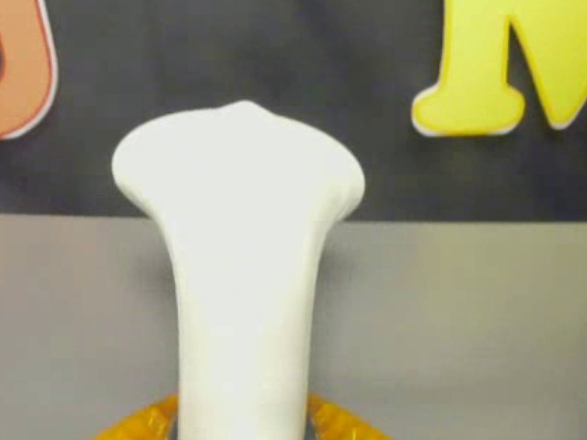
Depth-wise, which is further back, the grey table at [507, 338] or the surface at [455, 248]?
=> The surface at [455, 248] is further away.
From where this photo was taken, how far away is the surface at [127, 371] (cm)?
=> It's roughly 16.8cm from the lens.
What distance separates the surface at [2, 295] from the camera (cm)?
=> It's about 20.5cm away.
